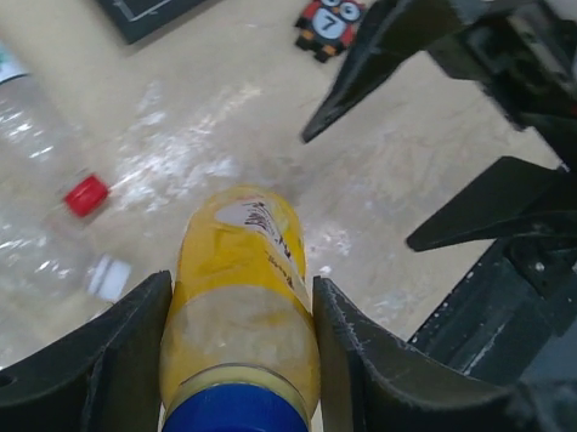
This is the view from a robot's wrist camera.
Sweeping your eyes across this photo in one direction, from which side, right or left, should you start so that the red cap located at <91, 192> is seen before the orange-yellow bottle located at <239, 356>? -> left
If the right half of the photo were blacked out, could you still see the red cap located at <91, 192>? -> yes
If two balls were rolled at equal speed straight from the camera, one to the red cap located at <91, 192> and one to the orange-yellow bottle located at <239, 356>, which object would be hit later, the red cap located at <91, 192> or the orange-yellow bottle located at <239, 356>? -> the red cap
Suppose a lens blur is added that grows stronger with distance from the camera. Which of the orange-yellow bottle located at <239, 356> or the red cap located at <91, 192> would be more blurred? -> the red cap
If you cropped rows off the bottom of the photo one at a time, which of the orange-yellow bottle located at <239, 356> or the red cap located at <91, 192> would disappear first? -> the orange-yellow bottle
